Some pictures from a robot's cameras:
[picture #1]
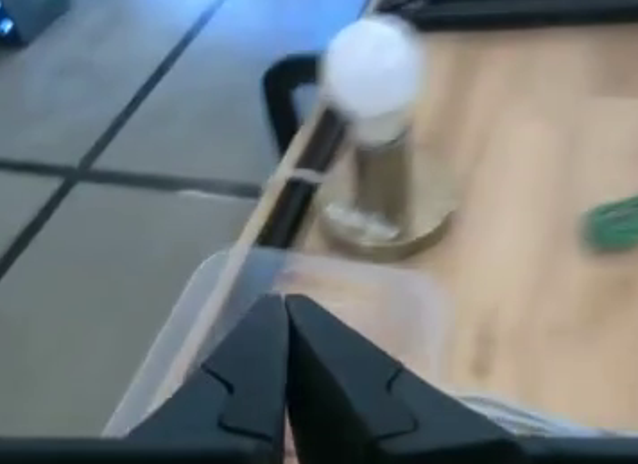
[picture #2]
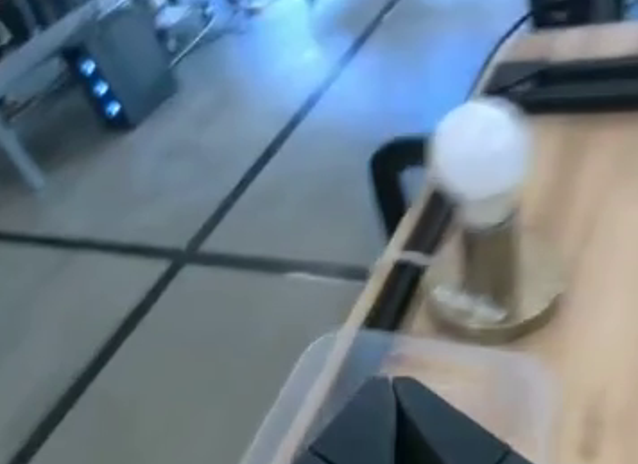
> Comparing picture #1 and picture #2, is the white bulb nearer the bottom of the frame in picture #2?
Yes
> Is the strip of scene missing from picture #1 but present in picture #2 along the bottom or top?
Top
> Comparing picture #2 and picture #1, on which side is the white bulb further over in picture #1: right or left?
Left
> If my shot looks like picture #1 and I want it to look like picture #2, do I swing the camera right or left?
Left
